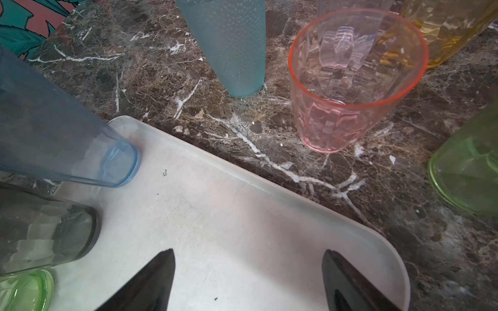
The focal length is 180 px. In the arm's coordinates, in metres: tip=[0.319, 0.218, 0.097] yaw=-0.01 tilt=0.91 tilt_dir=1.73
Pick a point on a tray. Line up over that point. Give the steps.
Tray: at (249, 237)
Going straight down, the gripper lands at: (263, 254)
Offset right in the picture: about -0.012 m
Offset up in the picture: about 0.015 m
Picture right, in the arm's axes = (cos(yaw), sin(yaw)) = (cos(-0.01), sin(-0.01)) = (1.000, -0.010)
Picture up, in the arm's axes = (-sin(yaw), cos(yaw)) = (0.010, 1.000)
Move = offset right * picture right + offset up * picture up = -0.012 * (1.000, -0.010) + 0.015 * (0.010, 1.000) = (-0.012, 0.015) m
Goal = tip + move = (0.319, 0.218) + (-0.012, 0.015) = (0.307, 0.233) m
Length of the move = sqrt((-0.012)^2 + 0.015^2) = 0.019 m
Lined up before the move (within 0.02 m)? 0.019 < 0.02, so yes
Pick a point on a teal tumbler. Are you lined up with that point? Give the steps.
Teal tumbler: at (227, 24)
Going straight down, the gripper lands at: (263, 254)
Offset right in the picture: about -0.009 m
Offset up in the picture: about 0.166 m
Picture right, in the arm's axes = (cos(yaw), sin(yaw)) = (cos(-0.01), sin(-0.01)) = (1.000, -0.010)
Picture up, in the arm's axes = (-sin(yaw), cos(yaw)) = (0.010, 1.000)
Move = offset right * picture right + offset up * picture up = -0.009 * (1.000, -0.010) + 0.166 * (0.010, 1.000) = (-0.007, 0.166) m
Goal = tip + move = (0.319, 0.218) + (-0.007, 0.166) = (0.312, 0.384) m
Length of the move = sqrt((-0.007)^2 + 0.166^2) = 0.166 m
Lined up (within 0.02 m)? 0.166 >= 0.02, so no
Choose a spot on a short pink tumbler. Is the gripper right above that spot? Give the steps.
Short pink tumbler: at (358, 55)
Going straight down, the gripper lands at: (263, 254)
Offset right in the picture: about 0.098 m
Offset up in the picture: about 0.144 m
Picture right, in the arm's axes = (cos(yaw), sin(yaw)) = (cos(-0.01), sin(-0.01)) = (1.000, -0.010)
Picture up, in the arm's axes = (-sin(yaw), cos(yaw)) = (0.010, 1.000)
Move = offset right * picture right + offset up * picture up = 0.098 * (1.000, -0.010) + 0.144 * (0.010, 1.000) = (0.099, 0.143) m
Goal = tip + move = (0.319, 0.218) + (0.099, 0.143) = (0.418, 0.361) m
Length of the move = sqrt(0.099^2 + 0.143^2) = 0.174 m
Lined up (within 0.02 m)? 0.174 >= 0.02, so no
